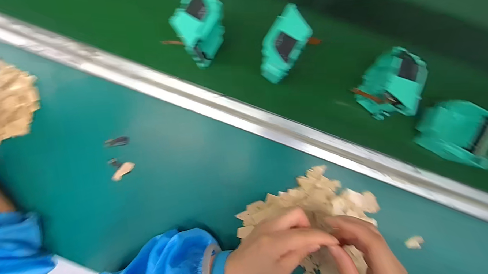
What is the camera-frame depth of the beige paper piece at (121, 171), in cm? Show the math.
Edge pixels: (112, 180), (132, 162)
Real size across the view ≈ 4.3 cm
Apparent size = sqrt((132 - 112)^2 + (180 - 162)^2) = 27 px
Focal length ≈ 210 px
Depth = focal length * real size / apparent size = 210 * 4.3 / 27 = 33.4 cm
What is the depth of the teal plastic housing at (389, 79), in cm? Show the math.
Edge pixels: (417, 55), (373, 117)
Real size across the view ≈ 10.5 cm
Apparent size = sqrt((417 - 373)^2 + (117 - 55)^2) = 76 px
Depth = focal length * real size / apparent size = 210 * 10.5 / 76 = 29.0 cm
